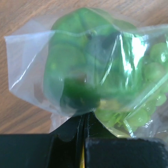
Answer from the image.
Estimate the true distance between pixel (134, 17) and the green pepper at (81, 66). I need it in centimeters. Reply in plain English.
I get 7.7 cm.
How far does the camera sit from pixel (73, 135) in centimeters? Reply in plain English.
Roughly 7.1 cm from the viewpoint.
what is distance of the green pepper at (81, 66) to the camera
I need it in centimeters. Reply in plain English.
About 14.1 cm.
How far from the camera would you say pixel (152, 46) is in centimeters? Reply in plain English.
Approximately 14.7 cm.
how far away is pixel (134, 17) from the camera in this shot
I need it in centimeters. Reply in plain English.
It's 14.0 cm away.
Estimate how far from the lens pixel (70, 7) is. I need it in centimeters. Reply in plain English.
Maybe 13.9 cm.
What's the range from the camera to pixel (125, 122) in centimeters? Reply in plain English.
It's roughly 15.9 cm from the lens.
